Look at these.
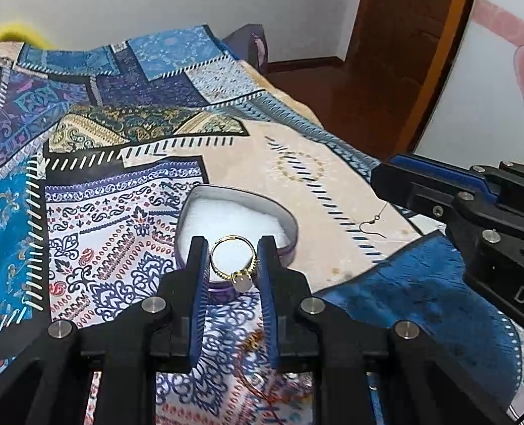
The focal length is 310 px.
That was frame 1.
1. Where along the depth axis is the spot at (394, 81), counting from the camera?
174.6 centimetres.
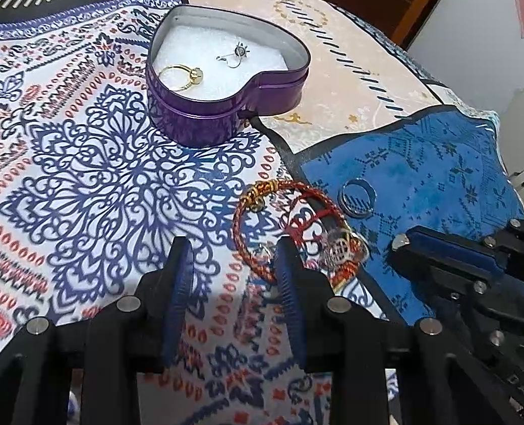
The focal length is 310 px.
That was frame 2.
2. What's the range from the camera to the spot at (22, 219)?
10.9 centimetres.
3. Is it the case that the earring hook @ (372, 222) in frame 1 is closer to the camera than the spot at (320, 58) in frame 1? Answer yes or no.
Yes.
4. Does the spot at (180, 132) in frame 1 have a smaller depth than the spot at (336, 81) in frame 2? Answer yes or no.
No.
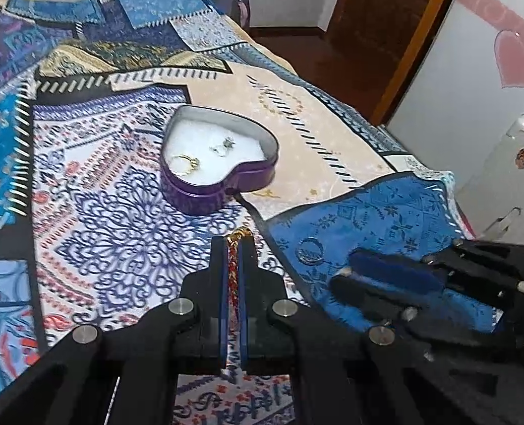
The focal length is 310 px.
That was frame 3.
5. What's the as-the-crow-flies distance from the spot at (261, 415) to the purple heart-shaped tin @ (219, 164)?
19.3 centimetres.
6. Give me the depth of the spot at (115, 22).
54.3 centimetres.
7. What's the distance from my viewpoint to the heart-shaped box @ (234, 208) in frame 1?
27.5 centimetres.
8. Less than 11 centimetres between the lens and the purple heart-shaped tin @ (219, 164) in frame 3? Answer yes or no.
No.
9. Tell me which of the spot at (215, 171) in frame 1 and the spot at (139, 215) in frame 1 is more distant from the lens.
The spot at (215, 171) in frame 1.
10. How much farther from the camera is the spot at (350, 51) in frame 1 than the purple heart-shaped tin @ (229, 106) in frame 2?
180.9 centimetres.
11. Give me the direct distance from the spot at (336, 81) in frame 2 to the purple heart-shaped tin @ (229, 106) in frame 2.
10.6 centimetres.
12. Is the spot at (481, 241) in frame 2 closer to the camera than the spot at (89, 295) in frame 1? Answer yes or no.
Yes.
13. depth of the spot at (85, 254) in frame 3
18.5 centimetres.
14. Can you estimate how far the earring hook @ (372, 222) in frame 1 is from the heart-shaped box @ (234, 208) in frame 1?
13.9 centimetres.
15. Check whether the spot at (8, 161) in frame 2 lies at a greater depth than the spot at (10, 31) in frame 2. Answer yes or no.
No.
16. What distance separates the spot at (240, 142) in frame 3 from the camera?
27.5 centimetres.
